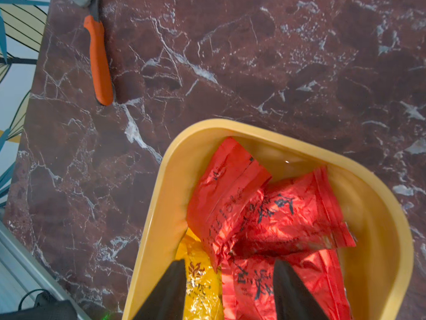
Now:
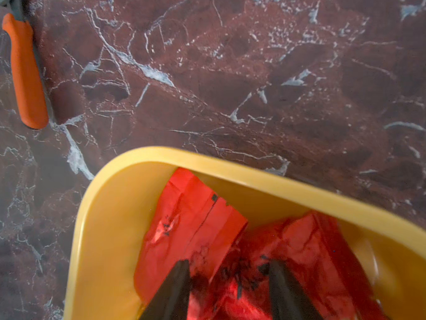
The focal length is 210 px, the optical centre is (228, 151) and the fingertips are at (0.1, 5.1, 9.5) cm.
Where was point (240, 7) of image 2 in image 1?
[272, 32]
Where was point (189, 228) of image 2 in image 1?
[232, 176]
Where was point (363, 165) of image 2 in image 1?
[346, 148]
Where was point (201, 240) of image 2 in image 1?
[239, 184]
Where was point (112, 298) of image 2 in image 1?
[169, 223]
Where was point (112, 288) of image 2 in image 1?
[171, 218]
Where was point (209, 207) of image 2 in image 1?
[247, 164]
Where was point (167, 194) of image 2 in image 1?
[218, 153]
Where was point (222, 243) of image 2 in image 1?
[252, 187]
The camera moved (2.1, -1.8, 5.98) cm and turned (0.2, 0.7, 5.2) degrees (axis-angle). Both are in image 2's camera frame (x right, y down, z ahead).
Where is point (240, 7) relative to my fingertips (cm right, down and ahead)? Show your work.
Match in image 1: (272, 32)
Lens distortion: small, but non-square pixels can throw off triangulation
Depth by eye ≈ 13.7 cm
Right of the camera ≈ 0.8 cm
Down from the camera ≈ -8.7 cm
Offset = (right, down, depth) − fingertips = (0.8, -8.7, 13.7) − (0.1, 5.1, 9.5) = (0.7, -13.8, 4.2) cm
Would closing now pinch that exact spot? no
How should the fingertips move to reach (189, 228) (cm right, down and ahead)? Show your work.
Match in image 1: (232, 176)
Lens distortion: small
Corrected for the turn = (232, 176) rotated by (-0.2, -0.7, -5.2) degrees = (232, 176)
Disparity in y = 176 − 228 = -52 px
Pixels from centre = 176 − 151 = 25 px
Depth = (focal length × move down − pixels from centre × move ahead) / disparity = (210 × (-1.8) − 25 × 5.98) / (-52) = (-378 − 149.5) / (-52) = -527.5 / (-52) = 10.1 cm
Right of the camera ≈ -1.9 cm
Down from the camera ≈ 3.5 cm
Offset = (right, down, depth) − fingertips = (-1.9, 3.5, 10.1) − (0.1, 5.1, 9.5) = (-2.0, -1.6, 0.6) cm
Would closing now pinch that exact spot? maybe
